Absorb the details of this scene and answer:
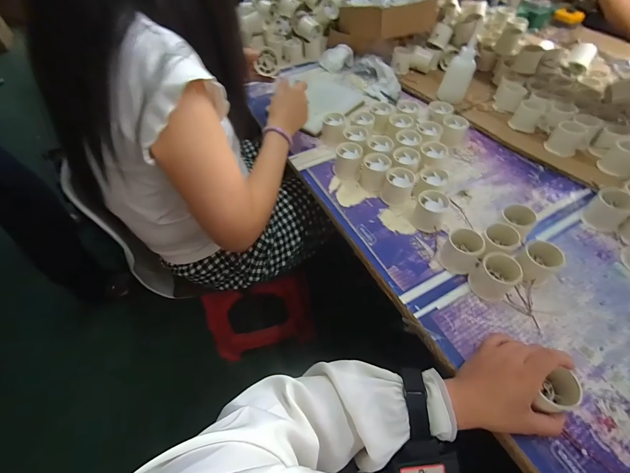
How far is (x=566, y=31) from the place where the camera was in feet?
3.323

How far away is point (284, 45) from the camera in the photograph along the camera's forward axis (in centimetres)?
90.2

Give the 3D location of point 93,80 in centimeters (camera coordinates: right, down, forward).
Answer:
(-26.7, -18.7, 36.7)

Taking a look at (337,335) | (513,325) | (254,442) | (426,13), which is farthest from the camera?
(337,335)

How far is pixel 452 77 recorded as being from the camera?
2.394 feet

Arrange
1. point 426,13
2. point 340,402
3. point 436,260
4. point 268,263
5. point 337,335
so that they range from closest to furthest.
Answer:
point 340,402, point 436,260, point 268,263, point 426,13, point 337,335

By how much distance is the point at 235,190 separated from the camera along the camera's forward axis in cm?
47.6

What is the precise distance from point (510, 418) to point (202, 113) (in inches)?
20.29

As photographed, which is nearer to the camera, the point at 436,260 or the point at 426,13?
the point at 436,260

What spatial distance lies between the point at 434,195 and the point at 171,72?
0.428 m

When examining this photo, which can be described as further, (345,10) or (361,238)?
(345,10)

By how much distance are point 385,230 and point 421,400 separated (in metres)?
0.273

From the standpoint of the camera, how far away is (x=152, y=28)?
0.346 metres

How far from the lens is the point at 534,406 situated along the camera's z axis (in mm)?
337

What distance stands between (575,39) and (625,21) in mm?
329

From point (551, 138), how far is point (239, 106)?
0.652 m

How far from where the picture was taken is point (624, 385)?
0.381 m

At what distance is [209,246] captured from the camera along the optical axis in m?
0.610

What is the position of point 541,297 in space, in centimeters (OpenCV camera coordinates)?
(33.5, 9.0, 45.2)

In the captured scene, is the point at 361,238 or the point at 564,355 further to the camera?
the point at 361,238

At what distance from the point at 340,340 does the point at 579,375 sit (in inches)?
29.29

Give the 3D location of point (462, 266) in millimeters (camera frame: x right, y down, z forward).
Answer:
(232, 48, 481)

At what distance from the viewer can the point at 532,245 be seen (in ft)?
1.528
